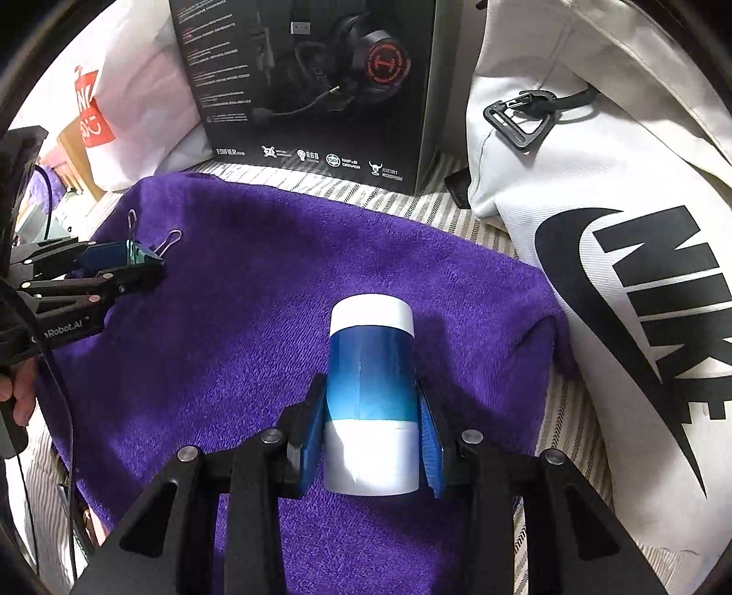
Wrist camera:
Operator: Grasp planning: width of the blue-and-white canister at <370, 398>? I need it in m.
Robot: 0.032
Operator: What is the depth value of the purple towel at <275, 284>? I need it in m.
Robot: 0.152
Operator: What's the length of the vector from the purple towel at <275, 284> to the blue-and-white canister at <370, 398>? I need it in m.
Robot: 0.094
